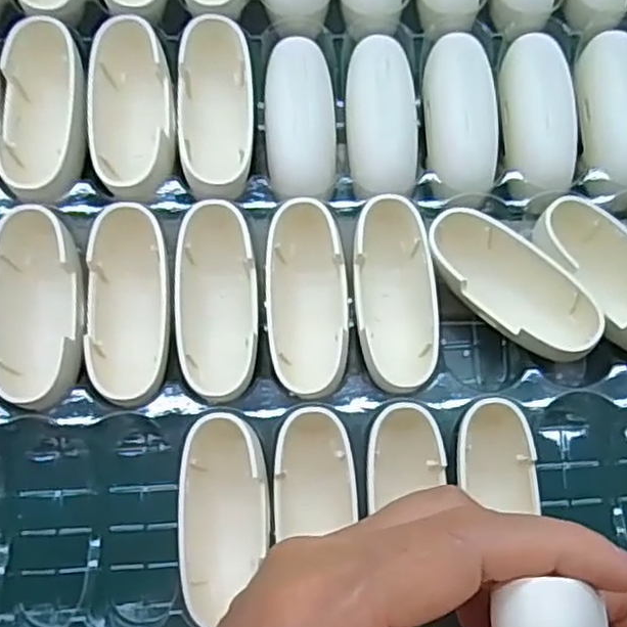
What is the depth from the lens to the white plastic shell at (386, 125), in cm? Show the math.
Edges: (377, 34), (384, 193)
Physical size parallel to the image plane ≈ 6.1 cm
Size in pixels = √((384 - 377)² + (193 - 34)²) = 159 px
Focal length ≈ 720 px
Depth = focal length · physical size / size in pixels = 720 · 6.1 / 159 = 27.6 cm
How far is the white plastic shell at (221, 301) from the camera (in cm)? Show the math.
Edges: (216, 199), (216, 404)
Physical size parallel to the image plane ≈ 7.4 cm
Size in pixels = 404 - 199 = 205 px
Depth = focal length · physical size / size in pixels = 720 · 7.4 / 205 = 26.0 cm
